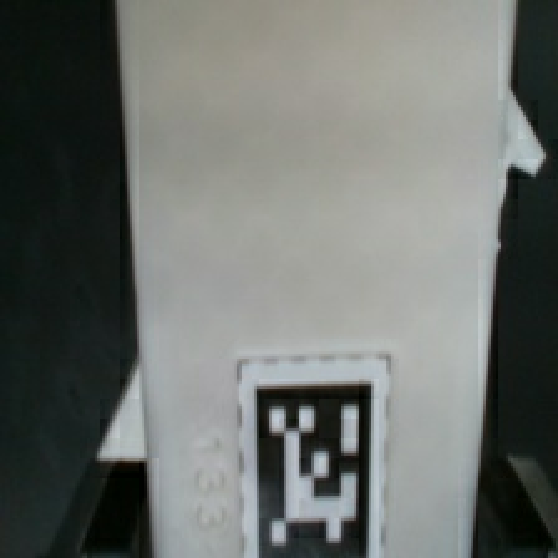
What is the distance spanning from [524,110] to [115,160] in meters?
0.23

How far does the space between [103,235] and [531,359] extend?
26.8cm

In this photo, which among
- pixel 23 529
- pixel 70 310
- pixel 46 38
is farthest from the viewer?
pixel 23 529

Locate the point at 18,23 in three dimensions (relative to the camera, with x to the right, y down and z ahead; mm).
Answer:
(-148, -79, 219)

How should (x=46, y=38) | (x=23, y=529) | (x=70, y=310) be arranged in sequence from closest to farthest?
(x=46, y=38) → (x=70, y=310) → (x=23, y=529)

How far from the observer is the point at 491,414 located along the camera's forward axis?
254 mm

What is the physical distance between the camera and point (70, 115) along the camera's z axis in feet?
0.74

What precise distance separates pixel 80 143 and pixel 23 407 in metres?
0.11

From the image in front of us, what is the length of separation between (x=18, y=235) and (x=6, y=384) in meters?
0.06

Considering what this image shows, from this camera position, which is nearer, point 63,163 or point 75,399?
point 63,163

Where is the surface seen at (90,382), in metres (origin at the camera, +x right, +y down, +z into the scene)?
(-0.123, 0.039, 0.254)

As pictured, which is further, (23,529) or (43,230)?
(23,529)

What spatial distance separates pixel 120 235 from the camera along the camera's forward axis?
0.24m

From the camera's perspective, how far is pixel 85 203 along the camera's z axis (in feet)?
0.77

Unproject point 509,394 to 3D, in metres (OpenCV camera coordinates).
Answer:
(0.144, 0.043, 0.252)

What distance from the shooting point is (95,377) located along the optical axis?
25.3 cm

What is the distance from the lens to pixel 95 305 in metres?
0.24

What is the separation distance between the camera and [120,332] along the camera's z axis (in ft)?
0.81

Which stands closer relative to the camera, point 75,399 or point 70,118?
point 70,118

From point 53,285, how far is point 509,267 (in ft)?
0.92

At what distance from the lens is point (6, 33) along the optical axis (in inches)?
8.67

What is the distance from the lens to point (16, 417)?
258mm

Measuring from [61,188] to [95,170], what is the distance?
2.2 centimetres
